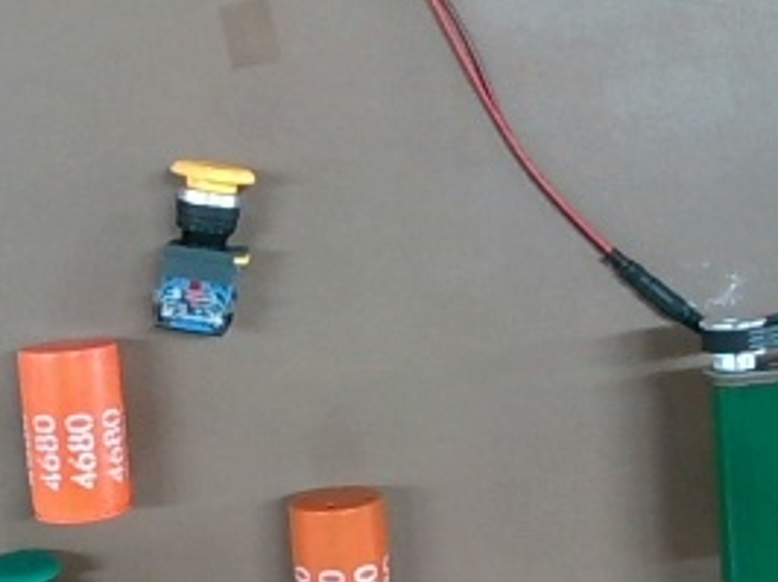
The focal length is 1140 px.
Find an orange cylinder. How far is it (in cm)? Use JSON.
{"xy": [65, 378], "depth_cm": 51.4}
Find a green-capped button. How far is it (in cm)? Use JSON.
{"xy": [16, 574], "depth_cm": 54.0}
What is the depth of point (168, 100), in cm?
53.7
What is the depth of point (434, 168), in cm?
53.9
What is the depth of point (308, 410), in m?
0.557
